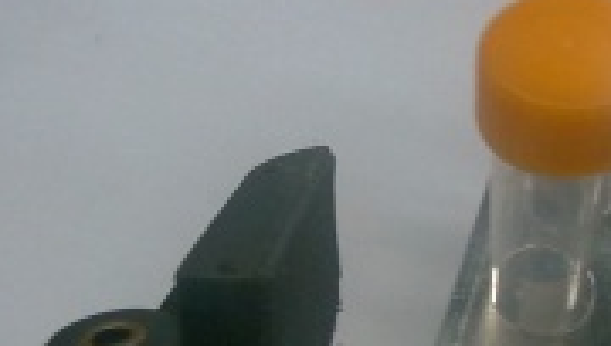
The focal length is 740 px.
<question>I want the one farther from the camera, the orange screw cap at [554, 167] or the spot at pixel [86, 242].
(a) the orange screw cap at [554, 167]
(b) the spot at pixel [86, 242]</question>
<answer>b</answer>
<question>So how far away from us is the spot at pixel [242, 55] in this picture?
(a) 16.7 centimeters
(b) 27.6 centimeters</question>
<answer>b</answer>
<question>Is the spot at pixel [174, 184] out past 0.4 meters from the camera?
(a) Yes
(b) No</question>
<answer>b</answer>
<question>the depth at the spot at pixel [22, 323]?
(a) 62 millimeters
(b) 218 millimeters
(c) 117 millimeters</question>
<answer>b</answer>
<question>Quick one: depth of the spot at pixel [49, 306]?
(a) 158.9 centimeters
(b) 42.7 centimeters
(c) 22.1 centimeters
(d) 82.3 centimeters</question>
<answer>c</answer>
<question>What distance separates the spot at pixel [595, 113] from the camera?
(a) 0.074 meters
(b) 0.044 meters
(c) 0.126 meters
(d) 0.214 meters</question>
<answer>a</answer>
